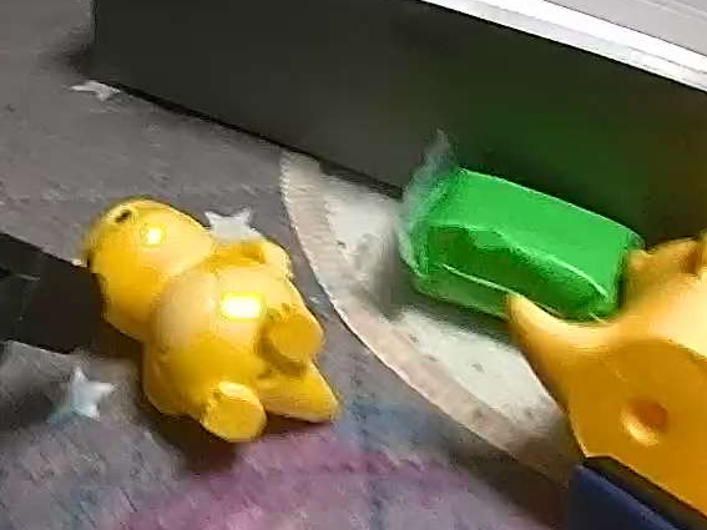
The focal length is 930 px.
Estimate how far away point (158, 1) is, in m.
0.307
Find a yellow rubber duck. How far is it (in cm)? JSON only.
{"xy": [231, 341], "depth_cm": 19.1}
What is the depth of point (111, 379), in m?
0.224
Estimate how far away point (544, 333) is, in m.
0.176
